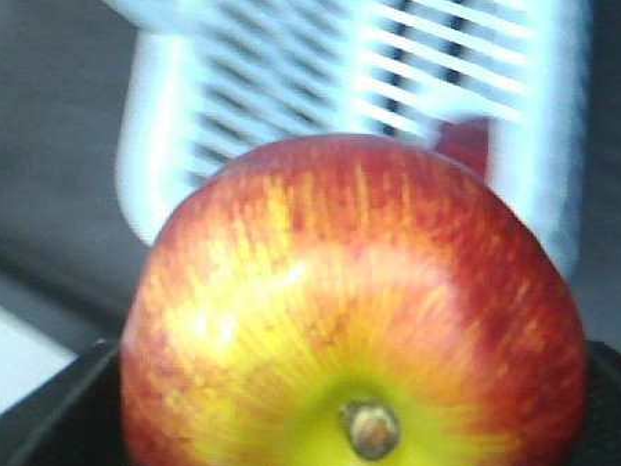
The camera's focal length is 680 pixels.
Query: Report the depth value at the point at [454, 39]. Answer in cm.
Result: around 43.2 cm
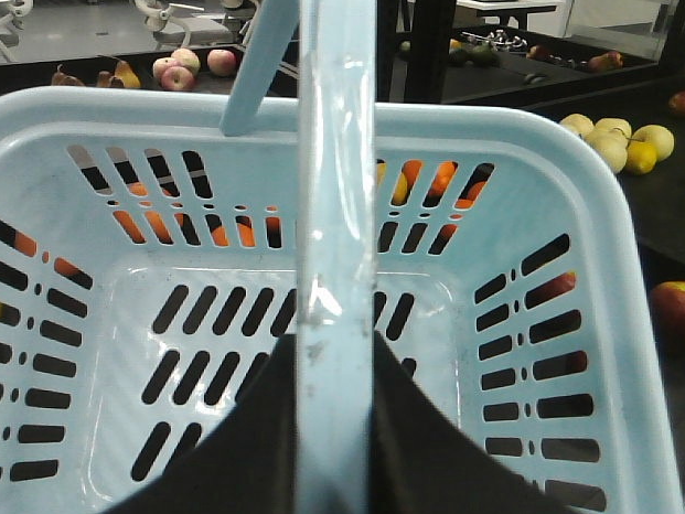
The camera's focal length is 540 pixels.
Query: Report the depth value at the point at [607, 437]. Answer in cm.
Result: around 20.5 cm
